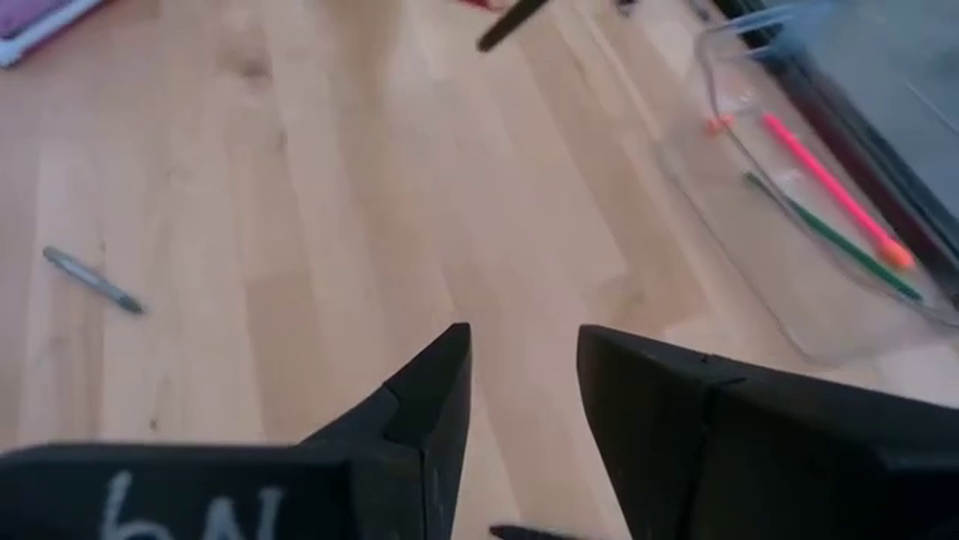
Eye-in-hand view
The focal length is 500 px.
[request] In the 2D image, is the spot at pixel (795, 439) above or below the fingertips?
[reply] below
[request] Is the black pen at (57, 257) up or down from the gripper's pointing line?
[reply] down
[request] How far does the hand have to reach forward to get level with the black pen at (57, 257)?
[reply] 232 mm
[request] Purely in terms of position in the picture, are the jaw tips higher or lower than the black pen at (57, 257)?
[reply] lower
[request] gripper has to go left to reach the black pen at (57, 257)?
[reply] yes
